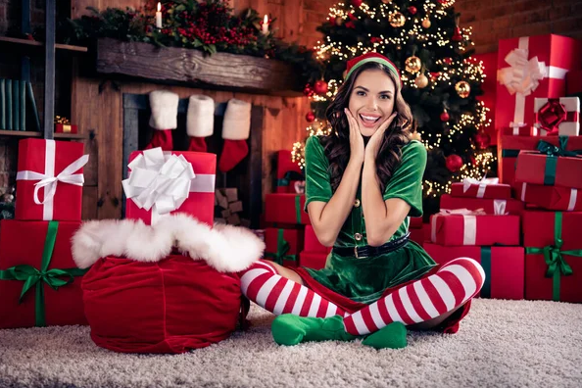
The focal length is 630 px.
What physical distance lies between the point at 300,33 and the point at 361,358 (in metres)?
3.52

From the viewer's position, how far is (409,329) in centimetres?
224

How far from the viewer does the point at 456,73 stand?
4051mm

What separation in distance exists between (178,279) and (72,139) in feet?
7.48

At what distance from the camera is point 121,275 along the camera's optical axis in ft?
6.26

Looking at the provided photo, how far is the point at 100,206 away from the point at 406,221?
7.64 ft

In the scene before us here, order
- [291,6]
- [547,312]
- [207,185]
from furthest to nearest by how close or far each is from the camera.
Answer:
[291,6] → [547,312] → [207,185]

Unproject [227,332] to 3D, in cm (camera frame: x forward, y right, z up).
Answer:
(211, -21, -46)

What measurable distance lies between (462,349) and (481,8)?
3452 millimetres

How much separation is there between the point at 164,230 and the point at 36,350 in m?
0.55

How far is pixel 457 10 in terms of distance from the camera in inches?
194

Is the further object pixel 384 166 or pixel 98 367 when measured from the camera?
pixel 384 166

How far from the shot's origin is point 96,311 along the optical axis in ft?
6.30

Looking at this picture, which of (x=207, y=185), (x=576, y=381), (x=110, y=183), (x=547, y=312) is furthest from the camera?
(x=110, y=183)

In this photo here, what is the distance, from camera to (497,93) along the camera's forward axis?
157 inches

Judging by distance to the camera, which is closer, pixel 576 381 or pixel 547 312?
pixel 576 381

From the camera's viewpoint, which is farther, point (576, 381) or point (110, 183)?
point (110, 183)

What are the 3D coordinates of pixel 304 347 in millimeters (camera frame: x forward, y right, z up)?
(1966, 41, -478)

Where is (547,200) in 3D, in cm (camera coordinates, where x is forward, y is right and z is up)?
(304, 124, -3)

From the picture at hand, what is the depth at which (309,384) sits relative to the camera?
1.61 metres

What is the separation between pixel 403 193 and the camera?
2119 mm

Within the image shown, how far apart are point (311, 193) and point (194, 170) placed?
1.41 feet

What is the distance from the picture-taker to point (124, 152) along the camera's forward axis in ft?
13.2
